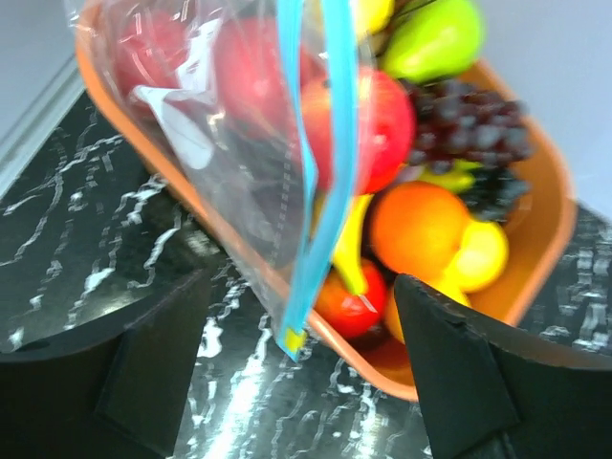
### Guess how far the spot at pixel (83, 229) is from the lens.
364 mm.

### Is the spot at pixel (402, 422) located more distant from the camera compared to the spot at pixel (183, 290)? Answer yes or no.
Yes.

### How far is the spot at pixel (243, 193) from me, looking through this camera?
226 mm.

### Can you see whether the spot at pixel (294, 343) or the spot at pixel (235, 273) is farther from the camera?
The spot at pixel (235, 273).

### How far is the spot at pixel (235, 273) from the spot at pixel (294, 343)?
200 mm.

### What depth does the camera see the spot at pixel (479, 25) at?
288 mm.

